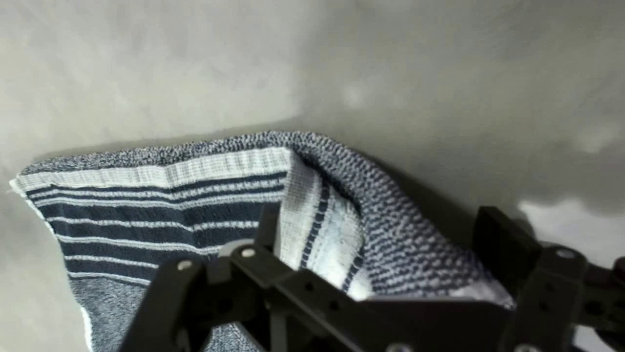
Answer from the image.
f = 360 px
### closer to camera: pixel (123, 77) or pixel (368, 177)?
Pixel (368, 177)

### distance from camera to pixel (600, 210), in m?
Around 0.155 metres

### Distance of pixel (199, 216) from camera < 0.4 metres? Yes or no?
Yes

### Say the depth of pixel (191, 204). Use m.
Around 0.248 metres

### What's the z-distance of pixel (295, 288) from the camera, in m?
Around 0.090 metres

### Less than 0.9 metres from the camera: is that where pixel (79, 292) is? Yes or no?
Yes

### Straight-line distance, pixel (199, 216) to pixel (191, 204), in m?
Around 0.010 metres

